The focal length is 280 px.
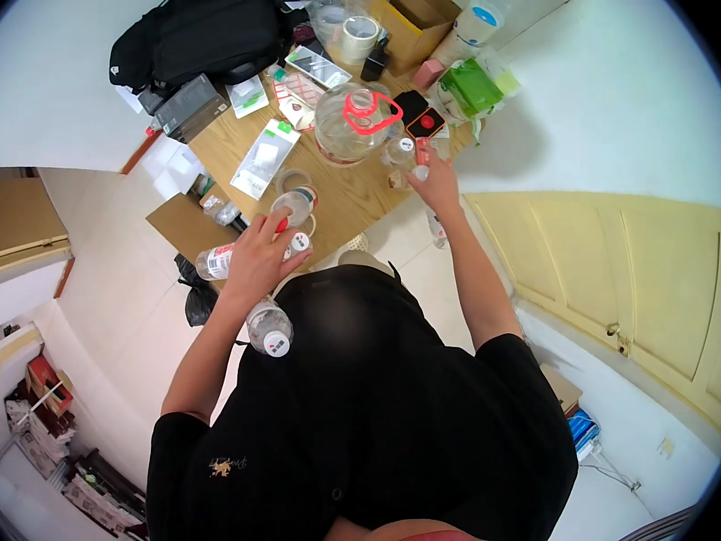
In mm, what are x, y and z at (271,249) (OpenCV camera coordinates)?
(-121, -29, 366)

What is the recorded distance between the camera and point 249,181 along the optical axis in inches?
26.61

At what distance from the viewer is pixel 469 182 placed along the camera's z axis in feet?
4.324

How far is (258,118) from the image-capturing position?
2.201 ft

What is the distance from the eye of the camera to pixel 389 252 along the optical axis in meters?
1.551

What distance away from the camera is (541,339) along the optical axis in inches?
59.07

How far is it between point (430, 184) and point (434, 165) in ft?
0.128

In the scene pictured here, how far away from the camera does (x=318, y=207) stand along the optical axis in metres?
0.748

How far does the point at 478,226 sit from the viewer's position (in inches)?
65.10

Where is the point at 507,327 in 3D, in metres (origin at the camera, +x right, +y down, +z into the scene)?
(0.235, 0.087, 0.388)

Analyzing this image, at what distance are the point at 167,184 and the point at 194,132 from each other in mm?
711

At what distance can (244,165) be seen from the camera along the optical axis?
2.188 feet

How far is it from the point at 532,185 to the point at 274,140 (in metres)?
0.949

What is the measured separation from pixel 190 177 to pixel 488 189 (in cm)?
142.5

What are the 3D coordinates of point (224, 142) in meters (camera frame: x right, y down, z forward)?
(-0.384, -0.373, 0.661)

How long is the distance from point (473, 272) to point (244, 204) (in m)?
0.615

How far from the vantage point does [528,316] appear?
161.2 centimetres
